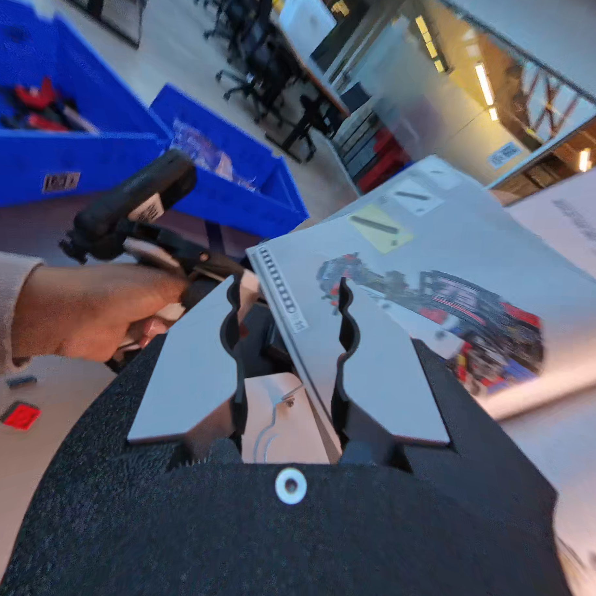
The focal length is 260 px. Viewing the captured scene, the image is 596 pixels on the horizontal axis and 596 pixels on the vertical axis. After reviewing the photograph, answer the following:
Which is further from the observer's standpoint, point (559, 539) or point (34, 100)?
point (34, 100)

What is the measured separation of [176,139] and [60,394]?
445 millimetres

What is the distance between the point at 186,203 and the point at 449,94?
4.974 metres

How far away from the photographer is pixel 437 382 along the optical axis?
7.5 centimetres

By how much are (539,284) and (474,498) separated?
19.9 centimetres

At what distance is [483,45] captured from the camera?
371.5 cm

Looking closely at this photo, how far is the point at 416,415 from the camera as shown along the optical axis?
66 millimetres

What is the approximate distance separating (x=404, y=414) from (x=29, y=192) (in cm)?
42.8

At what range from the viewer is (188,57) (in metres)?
2.742

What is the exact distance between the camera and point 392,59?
15.107 ft

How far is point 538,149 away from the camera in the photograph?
116.49 inches

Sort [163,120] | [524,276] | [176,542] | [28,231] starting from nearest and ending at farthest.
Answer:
[176,542] < [524,276] < [28,231] < [163,120]

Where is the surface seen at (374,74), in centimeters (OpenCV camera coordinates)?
(138.5, -402.0, 485.3)

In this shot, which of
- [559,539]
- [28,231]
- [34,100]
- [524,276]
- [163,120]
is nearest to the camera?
[559,539]

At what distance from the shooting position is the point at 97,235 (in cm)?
20.2

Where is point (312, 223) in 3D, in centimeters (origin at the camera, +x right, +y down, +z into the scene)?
(15.4, -77.8, 279.4)

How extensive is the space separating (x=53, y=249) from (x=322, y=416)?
34.6cm

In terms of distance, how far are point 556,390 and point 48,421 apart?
0.386 meters

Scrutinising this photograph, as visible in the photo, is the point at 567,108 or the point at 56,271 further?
the point at 567,108

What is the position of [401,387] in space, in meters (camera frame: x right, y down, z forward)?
(0.029, 0.025, 0.073)

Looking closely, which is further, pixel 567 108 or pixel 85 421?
pixel 567 108

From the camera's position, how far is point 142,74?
1972 mm

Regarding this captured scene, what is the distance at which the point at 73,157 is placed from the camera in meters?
0.298
